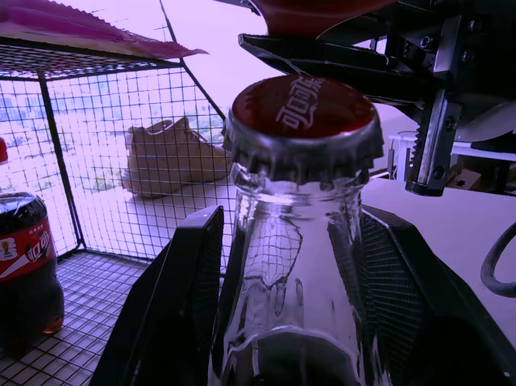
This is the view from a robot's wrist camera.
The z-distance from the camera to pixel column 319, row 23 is 9.8 cm.
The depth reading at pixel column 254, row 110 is 6.6 cm.
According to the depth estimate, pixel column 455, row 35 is 11.4 cm from the camera.
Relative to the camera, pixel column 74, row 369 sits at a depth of 21.7 cm.
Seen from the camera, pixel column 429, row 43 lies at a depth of 12.7 cm.
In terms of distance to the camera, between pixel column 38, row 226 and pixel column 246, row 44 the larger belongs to pixel column 38, row 226.
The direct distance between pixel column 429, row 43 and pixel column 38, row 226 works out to 25.3 cm.
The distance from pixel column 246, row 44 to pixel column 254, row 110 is 5.2 cm.
